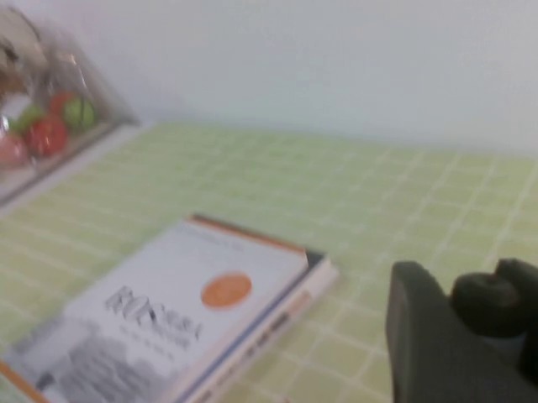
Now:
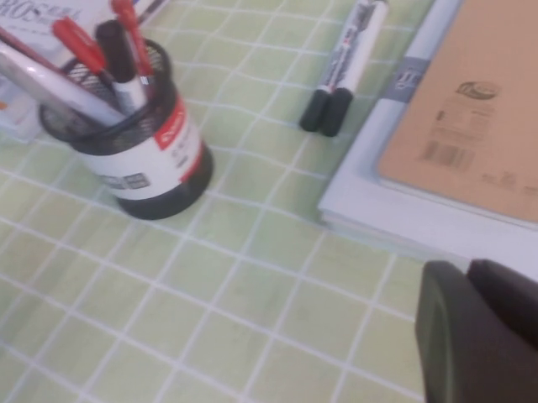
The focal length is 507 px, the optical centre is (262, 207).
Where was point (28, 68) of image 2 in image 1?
out of view
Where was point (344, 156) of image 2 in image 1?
out of view
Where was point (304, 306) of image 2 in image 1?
out of view
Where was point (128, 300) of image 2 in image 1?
out of view
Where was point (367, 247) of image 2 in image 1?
out of view
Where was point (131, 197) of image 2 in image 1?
out of view
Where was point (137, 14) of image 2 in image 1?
[261, 330]
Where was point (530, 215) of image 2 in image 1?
out of view
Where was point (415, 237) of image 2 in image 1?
out of view
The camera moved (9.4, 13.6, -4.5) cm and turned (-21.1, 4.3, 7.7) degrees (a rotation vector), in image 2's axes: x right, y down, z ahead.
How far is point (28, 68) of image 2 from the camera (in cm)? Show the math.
Same point in image 1: out of view, so can't triangulate
Depth ~ 29.2 cm
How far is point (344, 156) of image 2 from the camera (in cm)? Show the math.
Same point in image 1: out of view, so can't triangulate
Depth ~ 36.4 cm
